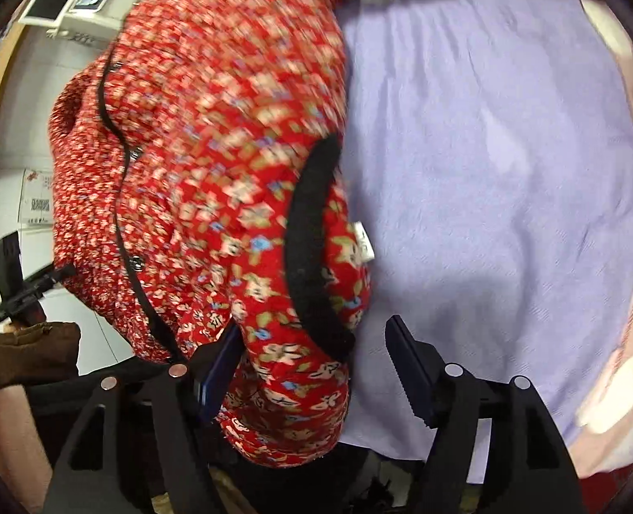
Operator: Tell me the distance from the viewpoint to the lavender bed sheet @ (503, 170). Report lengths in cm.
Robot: 11.3 cm
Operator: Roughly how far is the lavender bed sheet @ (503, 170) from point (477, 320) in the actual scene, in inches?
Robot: 3.5 in
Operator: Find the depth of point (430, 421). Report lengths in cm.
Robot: 6.1 cm
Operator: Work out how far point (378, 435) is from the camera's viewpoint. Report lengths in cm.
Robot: 15.5 cm
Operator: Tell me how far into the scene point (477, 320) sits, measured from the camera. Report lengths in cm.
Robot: 12.5 cm
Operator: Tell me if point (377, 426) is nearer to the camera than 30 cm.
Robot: yes
